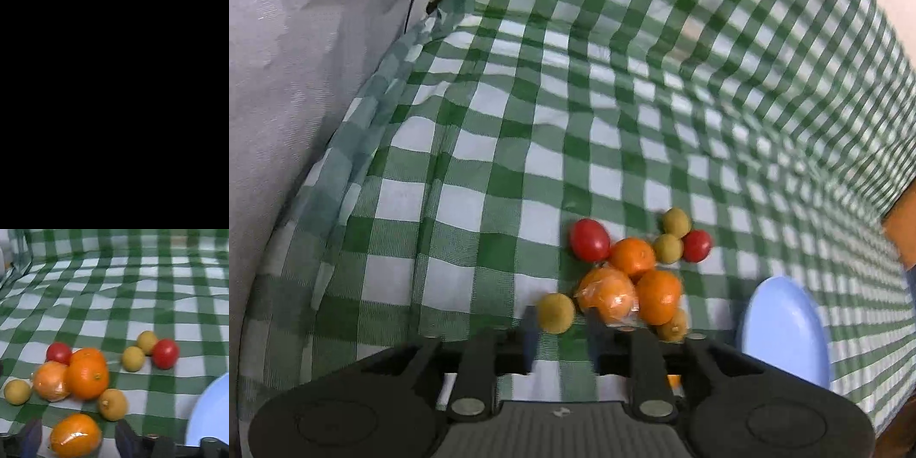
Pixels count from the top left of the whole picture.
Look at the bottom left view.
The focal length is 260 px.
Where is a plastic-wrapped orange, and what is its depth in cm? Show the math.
Location: (76, 436)
Edges: (54, 452), (96, 422)
Size in pixels = √((96 - 54)² + (452 - 422)²) = 52 px
Physical size ≈ 4.1 cm
Distance from the camera = focal length × physical size / size in pixels = 260 × 4.1 / 52 = 20.5 cm
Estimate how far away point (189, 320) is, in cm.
31.9
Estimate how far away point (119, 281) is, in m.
0.43
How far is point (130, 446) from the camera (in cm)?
9.9
